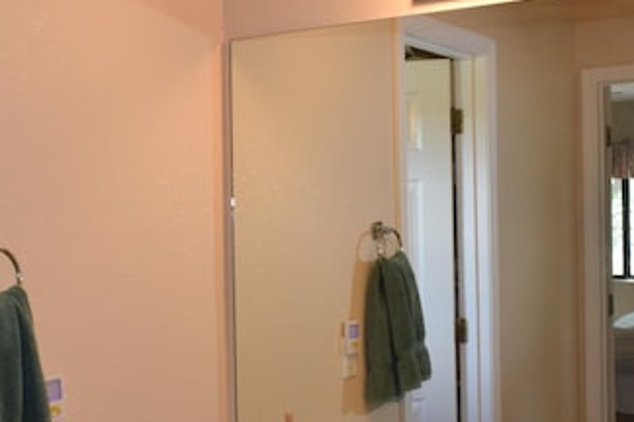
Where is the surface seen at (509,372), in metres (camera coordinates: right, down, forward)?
(0.40, 0.34, 1.90)

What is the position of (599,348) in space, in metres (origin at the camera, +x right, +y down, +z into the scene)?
(0.56, 0.28, 1.80)

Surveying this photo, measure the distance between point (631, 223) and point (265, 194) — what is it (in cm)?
83

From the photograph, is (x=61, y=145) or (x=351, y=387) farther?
(x=351, y=387)

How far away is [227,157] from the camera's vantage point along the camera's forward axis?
84.6 inches

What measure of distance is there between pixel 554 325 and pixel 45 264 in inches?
40.0

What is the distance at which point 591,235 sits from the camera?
1.80 meters

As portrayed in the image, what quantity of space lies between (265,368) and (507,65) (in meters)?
0.88

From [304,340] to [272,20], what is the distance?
0.75 meters

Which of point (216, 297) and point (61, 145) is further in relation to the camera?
point (216, 297)

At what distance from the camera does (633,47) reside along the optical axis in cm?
174

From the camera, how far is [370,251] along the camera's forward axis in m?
2.03

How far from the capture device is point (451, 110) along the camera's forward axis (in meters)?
1.97

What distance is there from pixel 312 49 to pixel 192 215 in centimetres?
47

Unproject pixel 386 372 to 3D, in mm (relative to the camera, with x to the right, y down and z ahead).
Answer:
(154, 359, 2008)

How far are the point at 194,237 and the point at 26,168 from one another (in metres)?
0.50

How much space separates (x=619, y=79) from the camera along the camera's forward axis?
1.77 m

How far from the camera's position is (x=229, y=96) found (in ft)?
7.06

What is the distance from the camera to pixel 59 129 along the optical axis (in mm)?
1733

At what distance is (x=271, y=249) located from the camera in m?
2.14
